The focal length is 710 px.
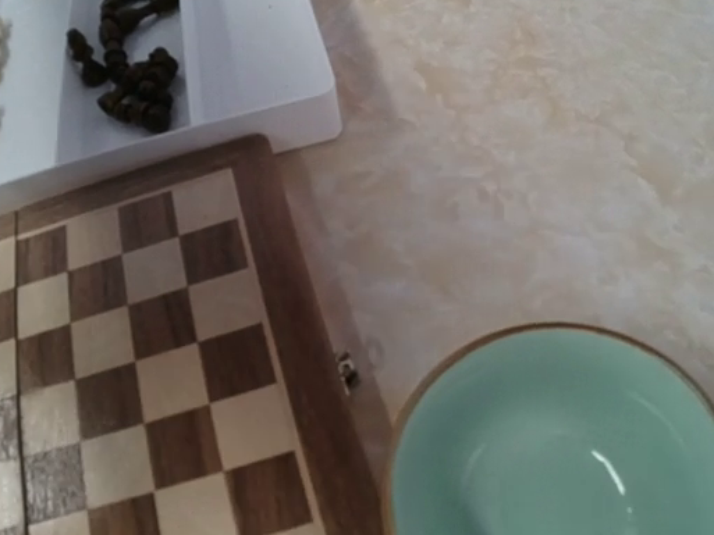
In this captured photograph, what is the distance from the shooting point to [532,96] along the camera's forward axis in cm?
39.9

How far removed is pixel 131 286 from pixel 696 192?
0.29 metres

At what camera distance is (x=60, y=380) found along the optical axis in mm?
308

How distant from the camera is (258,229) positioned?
0.34m

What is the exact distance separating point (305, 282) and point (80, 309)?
110 millimetres

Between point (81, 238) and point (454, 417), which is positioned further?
point (81, 238)

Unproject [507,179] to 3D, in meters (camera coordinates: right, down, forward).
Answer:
(0.079, -0.046, 0.368)

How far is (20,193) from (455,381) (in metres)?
0.26

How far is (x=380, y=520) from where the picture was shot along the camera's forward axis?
260 millimetres

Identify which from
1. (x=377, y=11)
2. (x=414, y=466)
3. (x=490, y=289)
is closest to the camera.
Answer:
(x=414, y=466)

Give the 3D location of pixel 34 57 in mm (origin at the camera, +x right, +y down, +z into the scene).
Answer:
(-236, -152, 481)

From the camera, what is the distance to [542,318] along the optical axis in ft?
1.06

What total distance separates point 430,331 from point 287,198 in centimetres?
11.2

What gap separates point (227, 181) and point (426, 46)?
16.3 cm

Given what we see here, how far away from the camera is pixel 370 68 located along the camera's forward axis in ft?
1.40

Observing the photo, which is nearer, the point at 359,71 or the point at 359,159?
the point at 359,159

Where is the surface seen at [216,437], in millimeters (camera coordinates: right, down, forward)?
(-58, 70, 285)

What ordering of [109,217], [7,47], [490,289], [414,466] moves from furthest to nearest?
[7,47], [109,217], [490,289], [414,466]

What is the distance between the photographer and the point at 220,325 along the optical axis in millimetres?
314

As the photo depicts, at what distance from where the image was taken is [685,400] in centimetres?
23.1

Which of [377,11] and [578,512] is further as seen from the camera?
[377,11]

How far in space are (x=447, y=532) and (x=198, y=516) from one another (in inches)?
3.85

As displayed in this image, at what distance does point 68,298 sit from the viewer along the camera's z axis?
0.33 m
